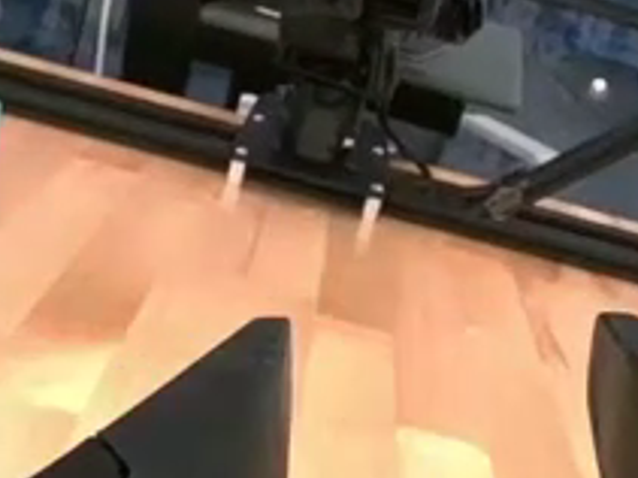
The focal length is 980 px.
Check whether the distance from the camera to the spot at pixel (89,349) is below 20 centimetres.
No
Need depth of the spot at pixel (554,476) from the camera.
47.3 centimetres
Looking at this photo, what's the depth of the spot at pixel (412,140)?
102.9 centimetres
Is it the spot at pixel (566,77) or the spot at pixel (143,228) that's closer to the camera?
The spot at pixel (143,228)
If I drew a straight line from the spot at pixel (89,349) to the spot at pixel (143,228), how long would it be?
15.6 centimetres
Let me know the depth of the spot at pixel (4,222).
57.3 centimetres
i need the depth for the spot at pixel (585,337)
63.9 centimetres
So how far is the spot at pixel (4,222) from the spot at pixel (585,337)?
36.9 centimetres
